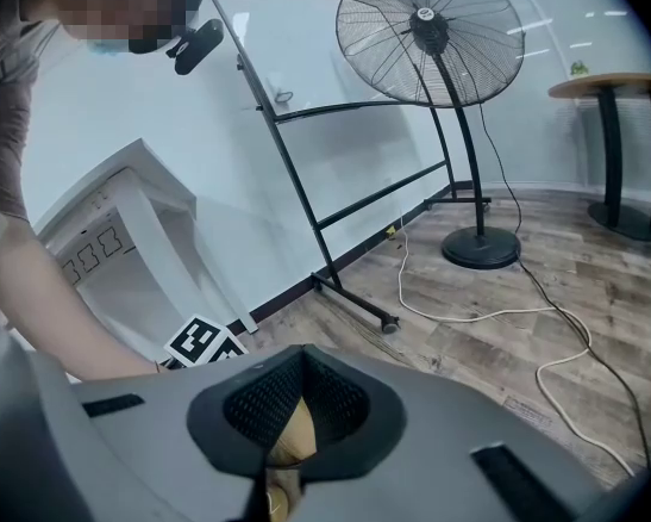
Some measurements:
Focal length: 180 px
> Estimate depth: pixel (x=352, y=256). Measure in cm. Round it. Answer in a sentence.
Along the camera's viewing axis, pixel (x=352, y=256) is 118 cm out.
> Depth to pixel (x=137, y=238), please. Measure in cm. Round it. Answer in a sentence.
Along the camera's viewing axis, pixel (x=137, y=238) is 24 cm out.
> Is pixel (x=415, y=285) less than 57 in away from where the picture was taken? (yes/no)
Yes.
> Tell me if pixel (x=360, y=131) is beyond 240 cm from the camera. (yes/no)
No.
